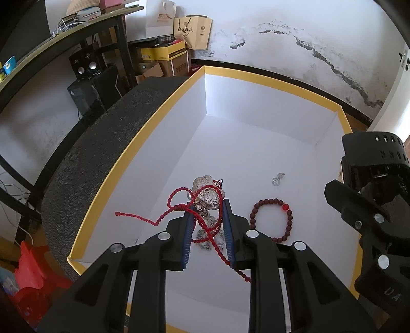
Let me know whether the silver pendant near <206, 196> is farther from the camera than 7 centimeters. Yes.
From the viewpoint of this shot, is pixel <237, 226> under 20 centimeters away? Yes.
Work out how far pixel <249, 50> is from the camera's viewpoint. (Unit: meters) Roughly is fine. About 1.12 meters.
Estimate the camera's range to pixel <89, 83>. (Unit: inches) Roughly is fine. 24 inches.
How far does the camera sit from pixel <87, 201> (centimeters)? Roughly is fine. It's roughly 21 centimeters from the lens.
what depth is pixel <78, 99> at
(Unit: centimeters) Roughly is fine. Roughly 72 centimeters.
